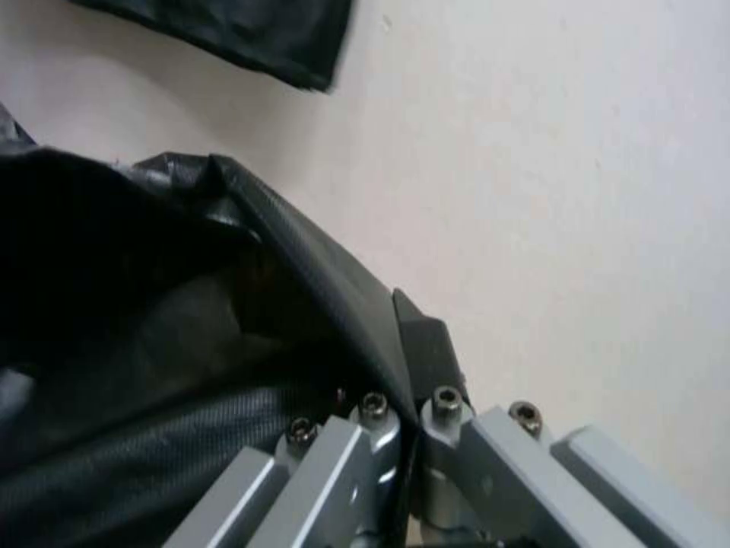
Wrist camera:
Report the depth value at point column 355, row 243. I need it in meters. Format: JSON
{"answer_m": 0.412}
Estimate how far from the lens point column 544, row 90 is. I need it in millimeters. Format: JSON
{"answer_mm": 336}
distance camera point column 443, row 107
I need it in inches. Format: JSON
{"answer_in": 13.7}
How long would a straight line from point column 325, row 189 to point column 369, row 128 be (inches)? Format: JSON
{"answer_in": 2.7}
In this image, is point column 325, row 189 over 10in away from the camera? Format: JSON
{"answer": true}
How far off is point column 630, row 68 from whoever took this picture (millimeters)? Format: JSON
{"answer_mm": 324}
